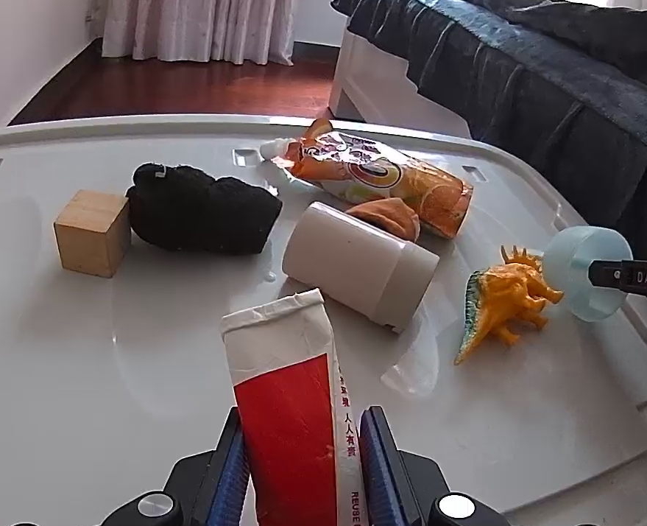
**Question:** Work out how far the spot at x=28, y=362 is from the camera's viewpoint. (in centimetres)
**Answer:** Roughly 18.2 centimetres

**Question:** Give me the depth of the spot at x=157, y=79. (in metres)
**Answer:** Roughly 1.541 metres

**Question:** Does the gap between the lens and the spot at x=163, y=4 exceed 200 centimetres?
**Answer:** No

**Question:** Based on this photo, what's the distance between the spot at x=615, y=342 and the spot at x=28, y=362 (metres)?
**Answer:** Roughly 0.373 metres

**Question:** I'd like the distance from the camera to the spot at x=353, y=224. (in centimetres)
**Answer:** Roughly 24.5 centimetres

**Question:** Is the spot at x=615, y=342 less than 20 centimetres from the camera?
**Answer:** No

